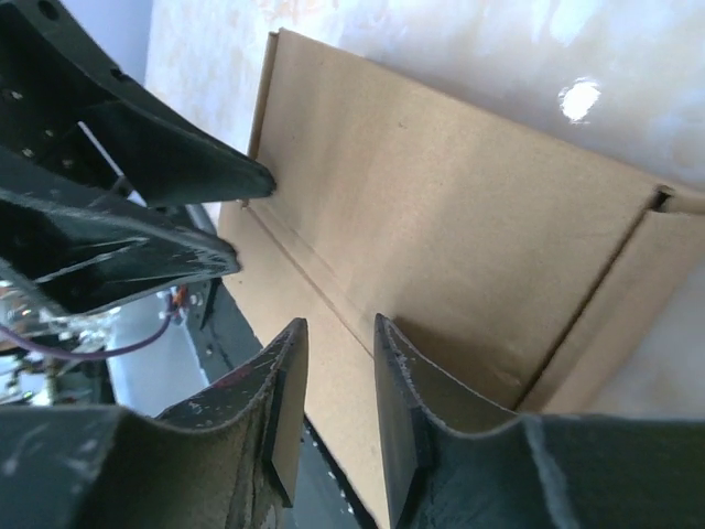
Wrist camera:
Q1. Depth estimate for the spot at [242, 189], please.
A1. approx. 20.6cm

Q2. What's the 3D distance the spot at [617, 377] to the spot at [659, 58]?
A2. approx. 9.8cm

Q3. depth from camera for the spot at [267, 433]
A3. approx. 6.6cm

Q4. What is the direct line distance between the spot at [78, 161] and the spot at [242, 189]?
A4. approx. 7.4cm

